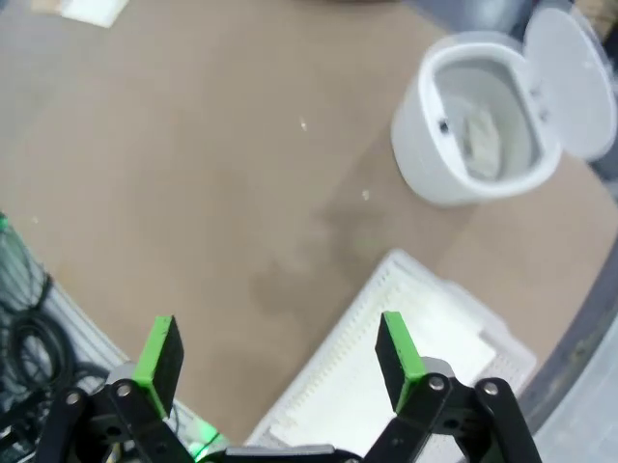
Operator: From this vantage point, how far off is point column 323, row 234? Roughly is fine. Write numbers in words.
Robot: Three hundred ninety-seven millimetres.
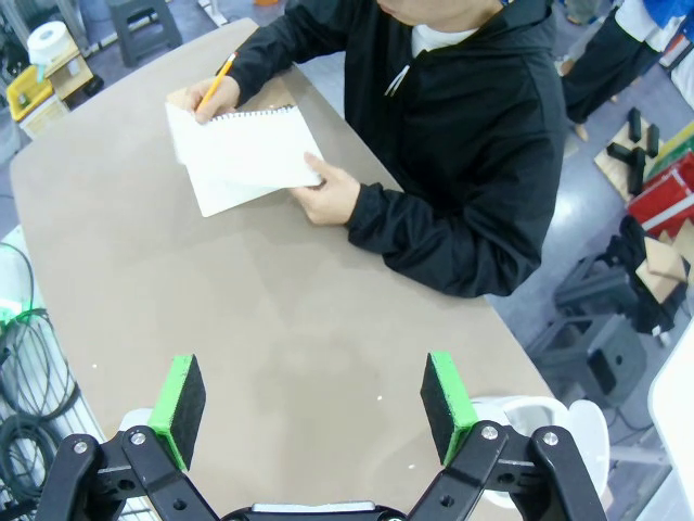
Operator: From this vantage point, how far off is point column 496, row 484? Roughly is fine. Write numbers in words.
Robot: Ninety-one millimetres.
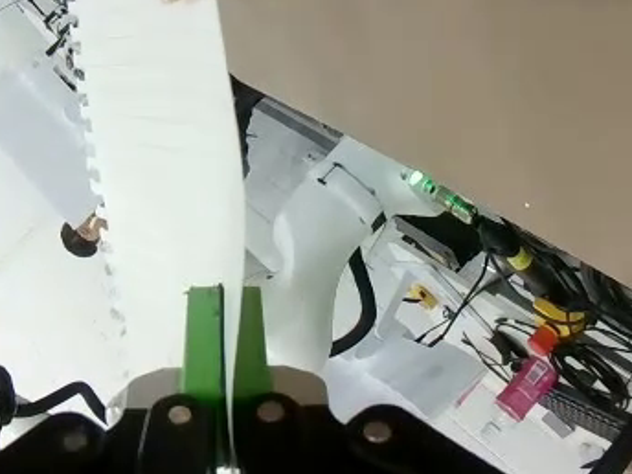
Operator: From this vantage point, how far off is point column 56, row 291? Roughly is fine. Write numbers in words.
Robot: Two thousand eight hundred twenty-seven millimetres.
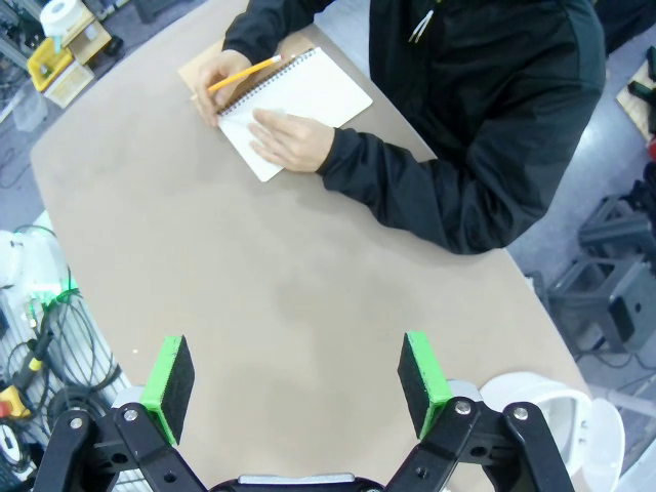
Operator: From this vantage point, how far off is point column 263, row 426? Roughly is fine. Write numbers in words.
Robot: Five hundred four millimetres.
